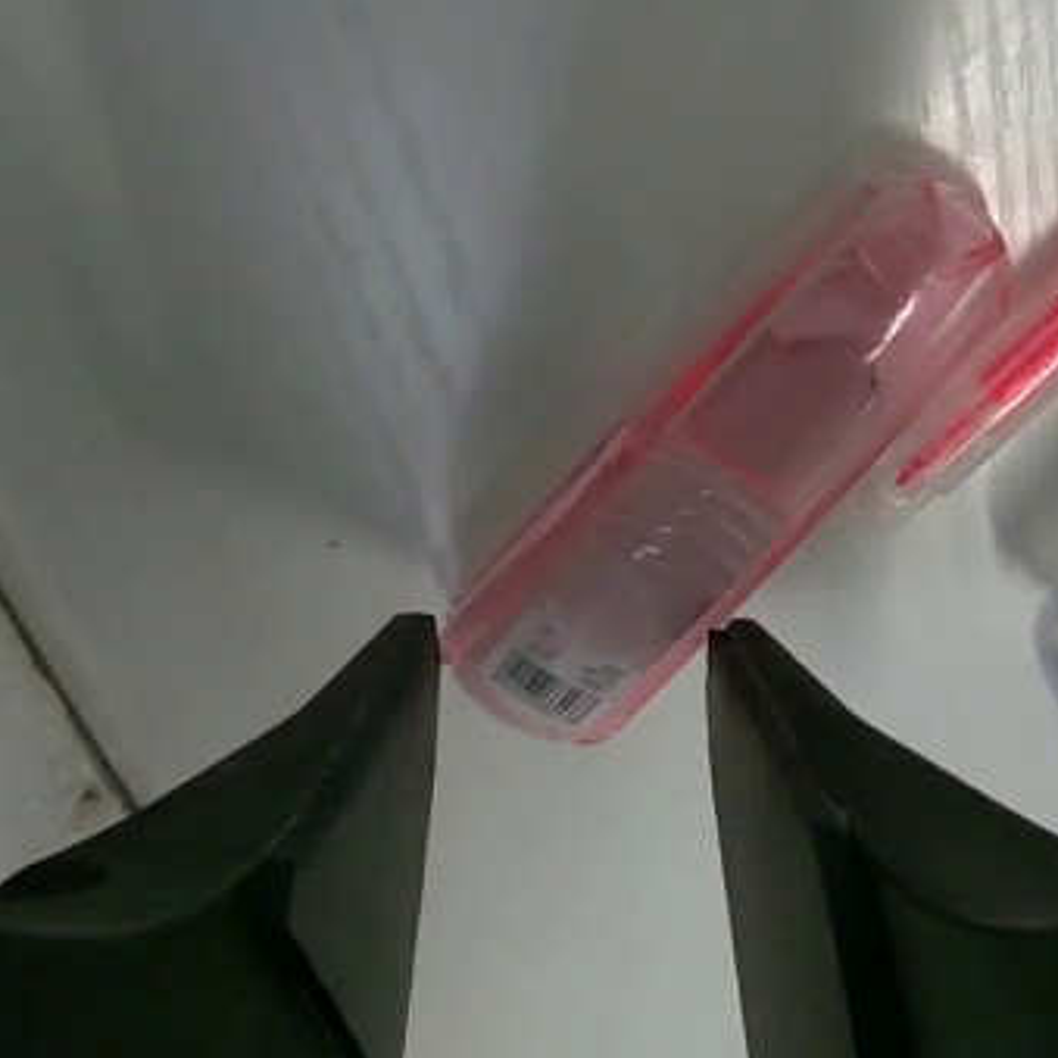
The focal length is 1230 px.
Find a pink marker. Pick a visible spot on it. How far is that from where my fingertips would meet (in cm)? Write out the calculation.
Where the fingertips would meet: at (570, 634), depth ≈ 14.9 cm
Pink marker: at (728, 441), depth ≈ 13.9 cm
Ahead = object depth - fingertip depth = 13.9 - 14.9 = -1.0 cm
Right of the fingertips ≈ 1.8 cm
Down from the fingertips ≈ -2.3 cm
Total distance = √(ahead² + right² + down²) = √((-1.0)² + 1.8² + (-2.3)²) = 3.1 cm
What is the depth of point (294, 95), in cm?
12.8
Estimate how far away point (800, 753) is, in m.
0.097
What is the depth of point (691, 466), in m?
0.140
